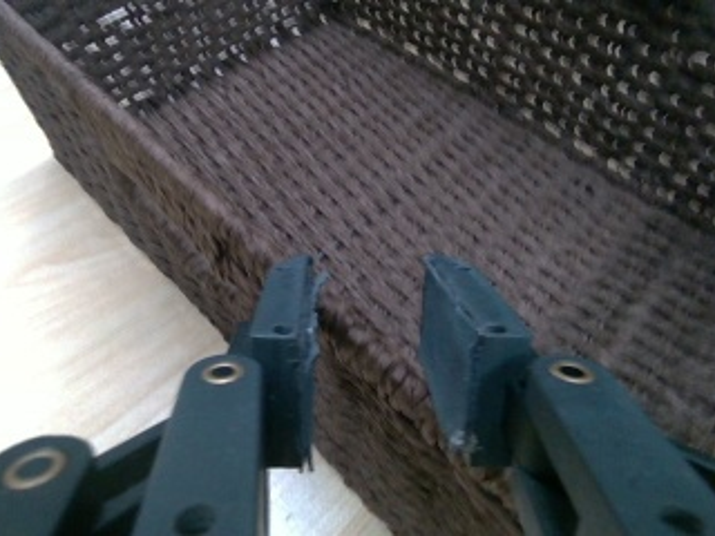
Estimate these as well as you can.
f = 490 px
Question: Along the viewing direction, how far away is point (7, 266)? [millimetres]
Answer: about 249 millimetres

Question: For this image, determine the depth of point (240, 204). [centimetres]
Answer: about 27.7 centimetres

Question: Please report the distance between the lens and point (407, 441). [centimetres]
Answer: about 10.3 centimetres

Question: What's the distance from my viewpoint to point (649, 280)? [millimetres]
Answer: about 262 millimetres

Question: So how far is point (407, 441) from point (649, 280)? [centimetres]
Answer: about 21.4 centimetres

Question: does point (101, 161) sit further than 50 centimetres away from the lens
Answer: no

